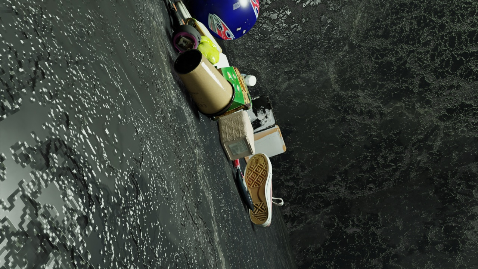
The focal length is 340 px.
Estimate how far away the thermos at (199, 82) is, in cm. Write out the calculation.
Edges: (185, 51), (221, 111)
Actual size parallel to the image plane ≈ 14.3 cm
Apparent size = √((221 − 185)² + (111 − 51)²) = 70 px
Distance from the camera = focal length × actual size / apparent size = 340 × 14.3 / 70 = 69.5 cm
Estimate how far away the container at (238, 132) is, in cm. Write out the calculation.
Edges: (230, 113), (244, 157)
Actual size parallel to the image plane ≈ 12.9 cm
Apparent size = √((244 − 230)² + (157 − 113)²) = 46 px
Distance from the camera = focal length × actual size / apparent size = 340 × 12.9 / 46 = 95.3 cm
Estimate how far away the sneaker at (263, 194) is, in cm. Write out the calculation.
Edges: (258, 153), (268, 226)
Actual size parallel to the image plane ≈ 23.2 cm
Apparent size = √((268 − 258)² + (226 − 153)²) = 74 px
Distance from the camera = focal length × actual size / apparent size = 340 × 23.2 / 74 = 106.6 cm
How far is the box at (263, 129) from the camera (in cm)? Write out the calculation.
Edges: (253, 98), (273, 156)
Actual size parallel to the image plane ≈ 24.6 cm
Apparent size = √((273 − 253)² + (156 − 98)²) = 61 px
Distance from the camera = focal length × actual size / apparent size = 340 × 24.6 / 61 = 137.1 cm
